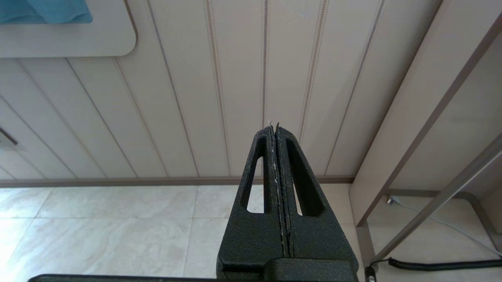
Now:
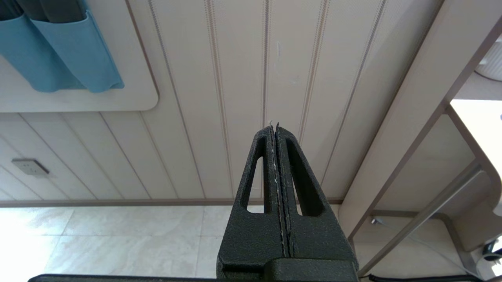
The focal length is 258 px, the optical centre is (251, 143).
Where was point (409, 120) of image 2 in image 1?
[449, 52]
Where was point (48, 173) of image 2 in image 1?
[16, 144]
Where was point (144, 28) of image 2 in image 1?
out of view
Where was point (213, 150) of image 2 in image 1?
[206, 113]
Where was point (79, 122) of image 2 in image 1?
[44, 74]
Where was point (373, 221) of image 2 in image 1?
[389, 200]
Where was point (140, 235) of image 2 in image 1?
[124, 218]
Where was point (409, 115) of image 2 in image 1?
[449, 46]
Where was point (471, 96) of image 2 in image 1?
out of view
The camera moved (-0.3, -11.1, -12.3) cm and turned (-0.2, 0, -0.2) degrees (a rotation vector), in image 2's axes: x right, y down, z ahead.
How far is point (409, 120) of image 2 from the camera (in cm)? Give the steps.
In image 1: (449, 52)
Lens distortion: small
Corrected for the turn = (449, 52) rotated by (0.2, 0, 0.2) degrees = (450, 52)
Shift in y = 52 - 120 = -68 px
Pixels from centre = 52 - 143 = -91 px
Depth = (focal length · move down - pixels from centre · move ahead) / shift = (258 · (-11.1) - (-91) · (-12.3)) / (-68) = (-2863.8 - 1119.3) / (-68) = -3983.1 / (-68) = 58.6 cm
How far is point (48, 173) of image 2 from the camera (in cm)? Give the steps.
In image 1: (16, 144)
Lens distortion: small
Corrected for the turn = (16, 144) rotated by (0.2, 0, 0.2) degrees = (16, 142)
Shift in x = 16 - 48 = -32 px
Pixels from centre = 16 - 251 = -235 px
Depth = (focal length · move right - pixels from centre · move ahead) / shift = (258 · (-0.3) - (-235) · (-12.3)) / (-32) = (-77.4 - 2890.5) / (-32) = -2967.9 / (-32) = 92.7 cm
